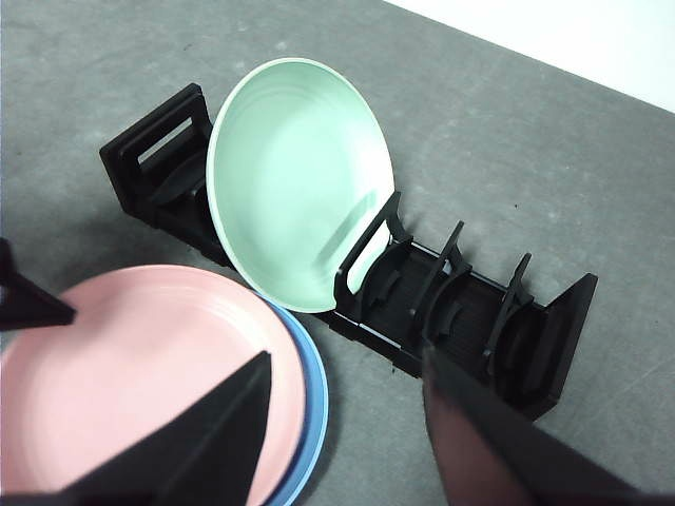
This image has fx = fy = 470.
Straight-line distance, gripper fingertips to the green plate at pixel [289, 179] (cm)? No need to be exact.

29

how far is the rack at pixel [474, 316] away from the gripper tips
(Unit: cm) No need to be exact.

32

